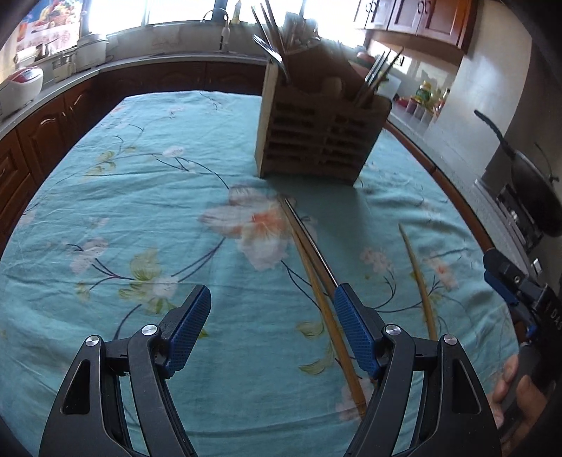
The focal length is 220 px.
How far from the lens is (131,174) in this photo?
0.726ft

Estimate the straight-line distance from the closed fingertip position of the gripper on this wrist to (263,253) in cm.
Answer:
6.1

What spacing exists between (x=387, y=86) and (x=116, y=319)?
1.457 meters

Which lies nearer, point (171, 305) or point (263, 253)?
point (171, 305)

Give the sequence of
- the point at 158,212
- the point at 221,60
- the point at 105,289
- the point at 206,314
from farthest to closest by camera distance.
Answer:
1. the point at 221,60
2. the point at 158,212
3. the point at 105,289
4. the point at 206,314

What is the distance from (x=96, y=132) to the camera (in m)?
0.278

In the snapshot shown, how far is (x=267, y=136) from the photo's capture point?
220 millimetres

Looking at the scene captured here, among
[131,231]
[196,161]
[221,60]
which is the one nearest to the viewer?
[131,231]

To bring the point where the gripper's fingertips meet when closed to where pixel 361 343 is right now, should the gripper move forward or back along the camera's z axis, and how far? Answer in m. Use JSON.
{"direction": "back", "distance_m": 0.055}

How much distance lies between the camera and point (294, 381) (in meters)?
0.122

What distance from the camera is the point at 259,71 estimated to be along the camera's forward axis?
967 millimetres

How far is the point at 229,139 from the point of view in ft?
1.021

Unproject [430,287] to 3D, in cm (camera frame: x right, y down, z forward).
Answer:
(18.8, 6.7, 19.8)

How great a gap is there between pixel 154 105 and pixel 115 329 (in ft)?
1.514

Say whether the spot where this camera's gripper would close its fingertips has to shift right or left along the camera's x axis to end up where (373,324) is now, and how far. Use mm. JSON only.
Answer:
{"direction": "right", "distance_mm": 43}

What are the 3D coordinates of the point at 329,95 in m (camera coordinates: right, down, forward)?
(0.062, -0.141, 0.189)

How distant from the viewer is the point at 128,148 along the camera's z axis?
10.04 inches

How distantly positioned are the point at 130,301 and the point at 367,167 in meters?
0.386

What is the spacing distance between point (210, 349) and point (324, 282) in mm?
107

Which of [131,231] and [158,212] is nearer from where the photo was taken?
[131,231]

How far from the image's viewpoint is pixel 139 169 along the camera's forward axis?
230 millimetres

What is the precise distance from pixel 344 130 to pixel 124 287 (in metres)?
0.272

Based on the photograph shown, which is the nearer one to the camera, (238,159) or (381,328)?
(381,328)

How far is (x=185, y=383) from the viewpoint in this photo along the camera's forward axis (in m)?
0.108

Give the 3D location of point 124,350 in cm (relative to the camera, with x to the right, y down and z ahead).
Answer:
(-5.7, 4.7, 6.1)

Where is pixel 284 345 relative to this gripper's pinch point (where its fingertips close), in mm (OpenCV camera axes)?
(10, 47, 9)
